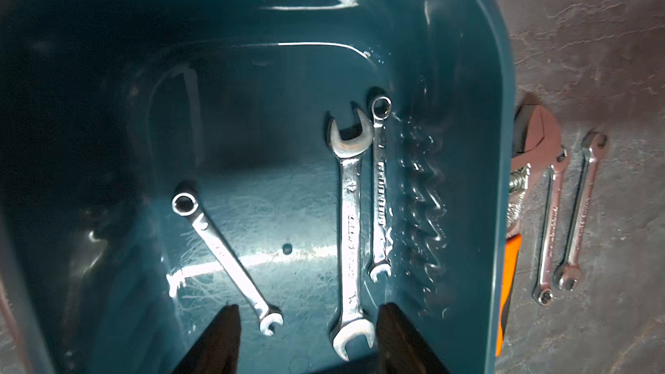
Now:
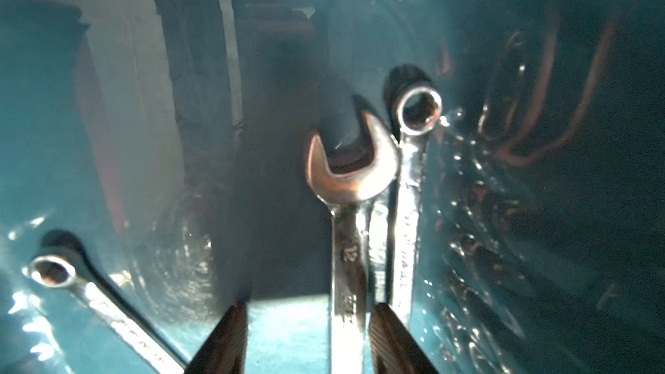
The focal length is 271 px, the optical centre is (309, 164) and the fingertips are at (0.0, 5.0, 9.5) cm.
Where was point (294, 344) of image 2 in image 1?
[318, 257]
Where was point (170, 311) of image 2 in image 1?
[243, 233]
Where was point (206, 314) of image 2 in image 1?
[266, 234]
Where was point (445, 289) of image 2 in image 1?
[403, 205]
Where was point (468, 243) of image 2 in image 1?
[410, 173]
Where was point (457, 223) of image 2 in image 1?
[405, 164]
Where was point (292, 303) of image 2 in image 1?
[318, 227]
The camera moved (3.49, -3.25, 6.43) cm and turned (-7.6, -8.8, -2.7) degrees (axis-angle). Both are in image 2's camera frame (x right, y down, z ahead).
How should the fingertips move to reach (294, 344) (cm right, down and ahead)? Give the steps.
Match in image 1: (318, 257)
Lens distortion: small
Corrected for the turn = (318, 257) rotated by (7.6, 8.8, 2.7) degrees = (356, 221)
Parallax in y = 221 - 344 = -123 px
Pixels from centre = 221 - 164 = 57 px
Depth = (focal length * move down - pixels from centre * move ahead) / parallax = (271 * (-3.25) - 57 * 6.43) / (-123) = (-880.75 - 366.51) / (-123) = -1247.26 / (-123) = 10.1 cm
Right of the camera: about -0.5 cm
Down from the camera: about 6.3 cm
Offset = (right, down, depth) - fingertips = (-0.5, 6.3, 10.1) - (0.0, 5.0, 9.5) = (-0.5, 1.3, 0.6) cm
If I closed now, would that point be between the fingertips? maybe
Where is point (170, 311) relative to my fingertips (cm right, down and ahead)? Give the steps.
Match in image 1: (243, 233)
Lens distortion: small
Corrected for the turn = (243, 233) rotated by (7.6, 8.8, 2.7) degrees = (285, 192)
Parallax in y = 192 - 311 = -119 px
Pixels from centre = 192 - 164 = 28 px
Depth = (focal length * move down - pixels from centre * move ahead) / parallax = (271 * (-3.25) - 28 * 6.43) / (-119) = (-880.75 - 180.04) / (-119) = -1060.79 / (-119) = 8.9 cm
Right of the camera: about -4.6 cm
Down from the camera: about 4.6 cm
Offset = (right, down, depth) - fingertips = (-4.6, 4.6, 8.9) - (0.0, 5.0, 9.5) = (-4.6, -0.4, -0.6) cm
If I closed now, would that point be between the fingertips? maybe
